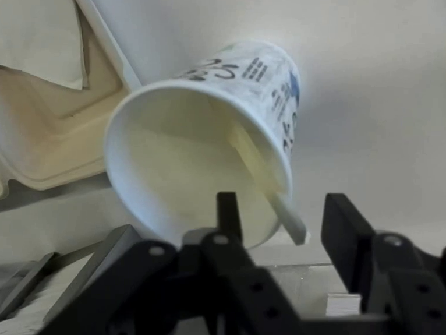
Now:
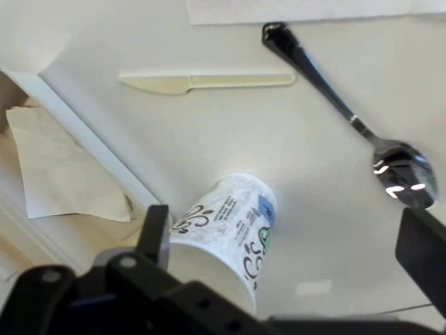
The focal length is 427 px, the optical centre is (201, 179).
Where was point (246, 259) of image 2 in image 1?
[285, 143]
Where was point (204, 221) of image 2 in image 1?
[228, 74]
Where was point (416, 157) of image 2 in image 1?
out of view
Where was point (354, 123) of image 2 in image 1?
out of view
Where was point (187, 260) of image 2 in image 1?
[178, 138]
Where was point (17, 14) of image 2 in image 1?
out of view
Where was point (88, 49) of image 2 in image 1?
out of view
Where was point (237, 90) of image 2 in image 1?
out of view
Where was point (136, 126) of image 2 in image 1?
out of view
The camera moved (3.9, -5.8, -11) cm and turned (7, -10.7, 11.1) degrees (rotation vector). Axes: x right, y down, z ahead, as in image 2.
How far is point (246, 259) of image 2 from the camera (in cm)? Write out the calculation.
Same point in image 1: (285, 143)
Lens distortion: small
Without the rotation = (285, 143) rotated by (-7, 10.7, -11.1) degrees = (367, 170)
Parallax in x = 367 - 246 = 121 px
Pixels from centre = 367 - 201 = 166 px
Depth = (focal length * move right - pixels from centre * move ahead) / parallax = (427 * 3.9 - 166 * (-11)) / 121 = (1665.3 - (-1826)) / 121 = 3491.3 / 121 = 28.9 cm
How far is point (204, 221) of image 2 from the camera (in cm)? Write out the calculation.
Same point in image 1: (228, 74)
Lens distortion: small
Without the rotation = (228, 74) rotated by (-7, 10.7, -11.1) degrees = (292, 115)
Parallax in y = 115 - 221 = -106 px
Pixels from centre = 115 - 179 = -64 px
Depth = (focal length * move down - pixels from centre * move ahead) / parallax = (427 * (-5.8) - (-64) * (-11)) / (-106) = (-2476.6 - 704) / (-106) = -3180.6 / (-106) = 30.0 cm
